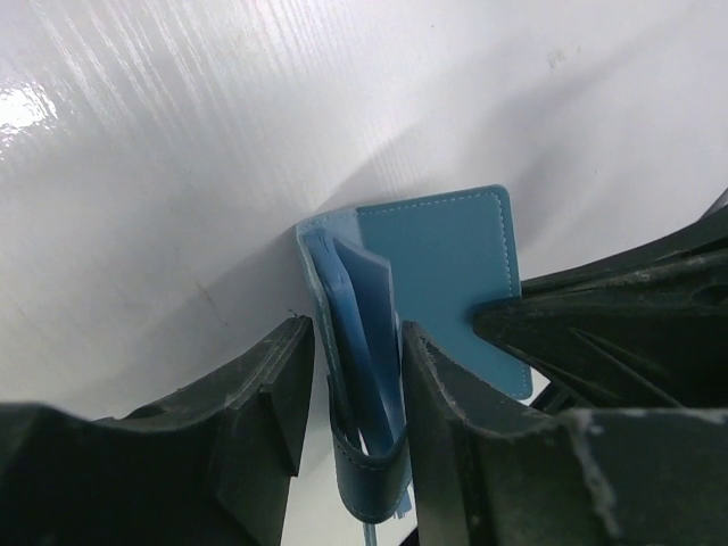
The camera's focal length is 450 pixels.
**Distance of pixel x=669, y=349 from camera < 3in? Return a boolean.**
False

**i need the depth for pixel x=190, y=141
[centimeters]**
15.2cm

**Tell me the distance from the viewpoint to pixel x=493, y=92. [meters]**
0.232m

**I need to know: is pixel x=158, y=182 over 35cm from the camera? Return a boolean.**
False

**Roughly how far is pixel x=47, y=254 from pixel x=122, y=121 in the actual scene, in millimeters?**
47mm

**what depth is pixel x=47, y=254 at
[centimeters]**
13.5cm

